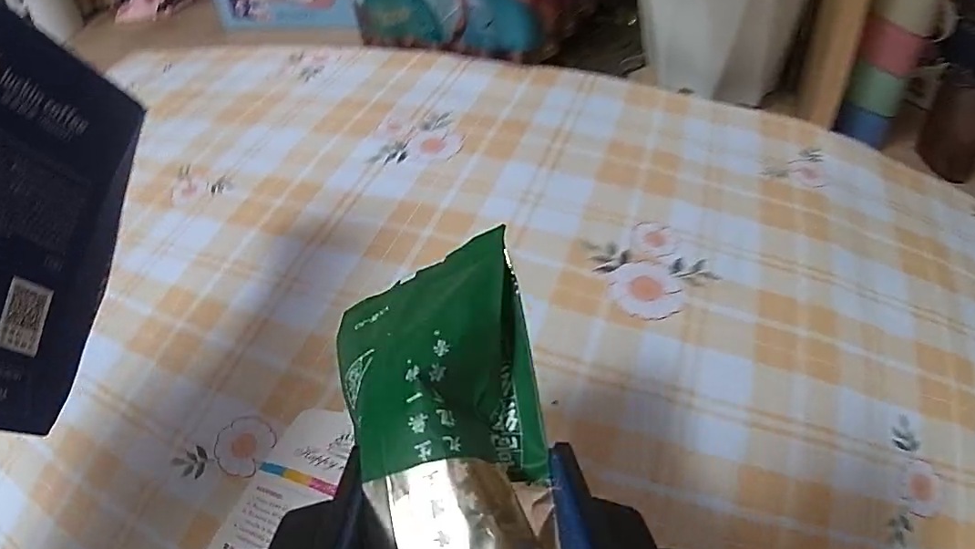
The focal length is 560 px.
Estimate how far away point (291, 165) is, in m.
0.366
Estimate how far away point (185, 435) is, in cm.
24.3
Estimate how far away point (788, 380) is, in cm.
23.6
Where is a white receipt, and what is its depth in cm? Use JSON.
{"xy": [305, 462], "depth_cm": 23.2}
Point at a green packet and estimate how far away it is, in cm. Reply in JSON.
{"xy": [437, 371], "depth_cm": 11.2}
